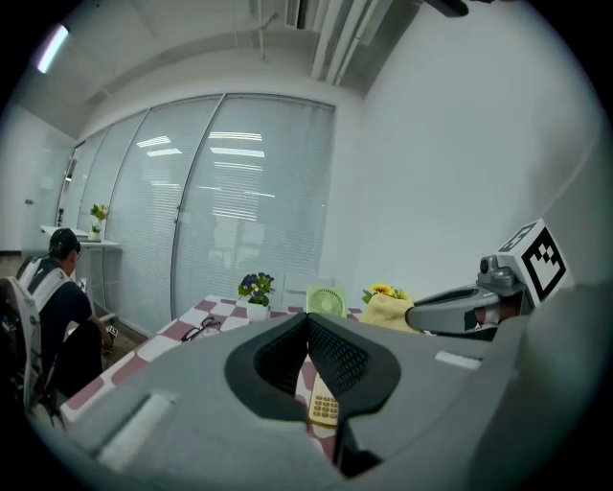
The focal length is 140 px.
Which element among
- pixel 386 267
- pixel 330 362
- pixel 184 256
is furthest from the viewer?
pixel 184 256

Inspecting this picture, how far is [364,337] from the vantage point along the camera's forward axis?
67 mm

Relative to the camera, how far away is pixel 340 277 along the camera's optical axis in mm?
984

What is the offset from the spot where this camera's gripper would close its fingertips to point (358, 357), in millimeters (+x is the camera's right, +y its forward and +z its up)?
(17, -52, -1)

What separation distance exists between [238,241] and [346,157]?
40.58 inches

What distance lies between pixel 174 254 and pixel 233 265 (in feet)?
1.579

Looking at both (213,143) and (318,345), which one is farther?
(213,143)

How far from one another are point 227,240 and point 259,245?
8.88 inches

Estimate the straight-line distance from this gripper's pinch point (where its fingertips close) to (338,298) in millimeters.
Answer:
372

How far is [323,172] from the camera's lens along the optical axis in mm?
1035

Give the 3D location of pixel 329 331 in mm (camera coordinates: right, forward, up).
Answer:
(13, 80, -53)

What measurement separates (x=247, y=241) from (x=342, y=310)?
0.761 metres

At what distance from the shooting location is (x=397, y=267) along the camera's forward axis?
1.970ft

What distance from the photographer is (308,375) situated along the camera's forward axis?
228mm

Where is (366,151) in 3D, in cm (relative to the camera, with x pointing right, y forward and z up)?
(48.6, 101.6, 76.8)

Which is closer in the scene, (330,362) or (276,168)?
(330,362)

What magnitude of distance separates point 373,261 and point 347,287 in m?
0.300

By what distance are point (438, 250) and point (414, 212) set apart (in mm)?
212

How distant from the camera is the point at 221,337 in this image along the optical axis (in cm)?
6.6

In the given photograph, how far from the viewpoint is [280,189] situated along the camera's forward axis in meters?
0.980

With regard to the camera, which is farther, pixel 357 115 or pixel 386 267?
pixel 357 115

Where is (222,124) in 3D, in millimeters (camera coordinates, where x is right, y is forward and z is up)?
(-722, 915, 1030)

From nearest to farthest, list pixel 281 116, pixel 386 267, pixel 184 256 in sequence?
1. pixel 386 267
2. pixel 184 256
3. pixel 281 116

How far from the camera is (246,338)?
0.223 ft

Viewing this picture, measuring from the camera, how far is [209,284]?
0.884 meters

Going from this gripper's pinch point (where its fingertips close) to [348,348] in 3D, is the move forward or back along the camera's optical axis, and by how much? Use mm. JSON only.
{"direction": "back", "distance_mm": 46}

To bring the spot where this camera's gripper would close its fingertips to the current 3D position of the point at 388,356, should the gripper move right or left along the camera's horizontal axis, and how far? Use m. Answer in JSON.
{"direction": "right", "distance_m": 0.028}
